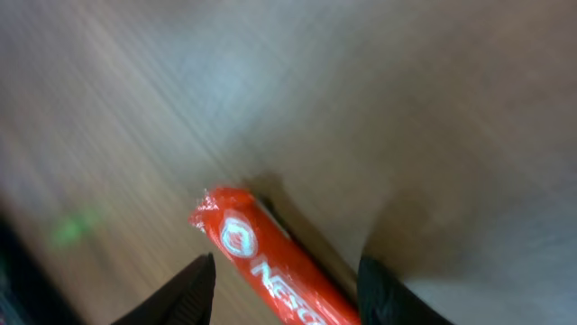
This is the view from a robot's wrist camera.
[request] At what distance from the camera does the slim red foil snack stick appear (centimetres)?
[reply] Roughly 10 cm
